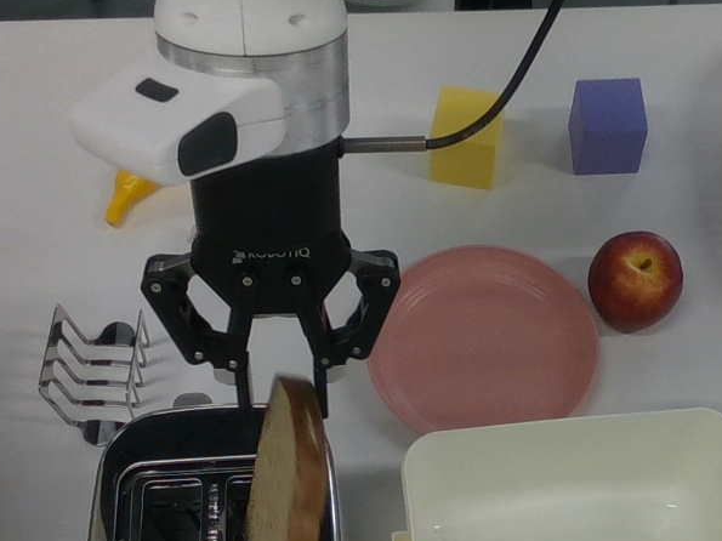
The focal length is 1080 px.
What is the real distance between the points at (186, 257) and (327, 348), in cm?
9.0
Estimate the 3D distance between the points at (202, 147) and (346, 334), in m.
0.169
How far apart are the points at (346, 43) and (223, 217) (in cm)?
10.2
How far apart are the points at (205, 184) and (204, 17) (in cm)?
8.5
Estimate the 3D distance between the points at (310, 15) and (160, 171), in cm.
9.5
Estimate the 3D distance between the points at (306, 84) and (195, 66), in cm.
4.8
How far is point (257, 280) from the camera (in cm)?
56.6
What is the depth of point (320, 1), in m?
0.473
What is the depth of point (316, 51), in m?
0.478
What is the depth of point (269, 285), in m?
0.575
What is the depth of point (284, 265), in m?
0.569
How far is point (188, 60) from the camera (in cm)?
47.3
